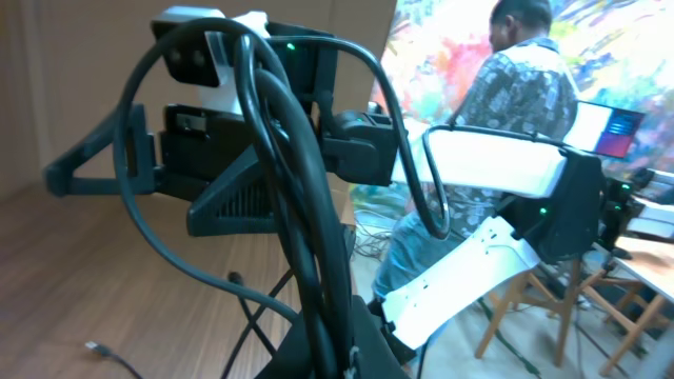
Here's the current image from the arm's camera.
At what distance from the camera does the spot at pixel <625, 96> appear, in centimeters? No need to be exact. The spot at pixel <625, 96> appears at a camera distance of 227 centimeters.
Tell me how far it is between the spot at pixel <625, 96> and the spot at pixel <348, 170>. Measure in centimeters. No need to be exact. The distance separating the spot at pixel <625, 96> and the spot at pixel <348, 170> is roughly 282 centimeters.
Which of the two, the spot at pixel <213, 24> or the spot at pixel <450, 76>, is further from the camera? Of the spot at pixel <213, 24> and the spot at pixel <450, 76>, the one sitting further away is the spot at pixel <450, 76>.
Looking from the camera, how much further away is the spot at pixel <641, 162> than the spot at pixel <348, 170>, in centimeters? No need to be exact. Seen from the camera, the spot at pixel <641, 162> lies further off than the spot at pixel <348, 170> by about 214 centimeters.
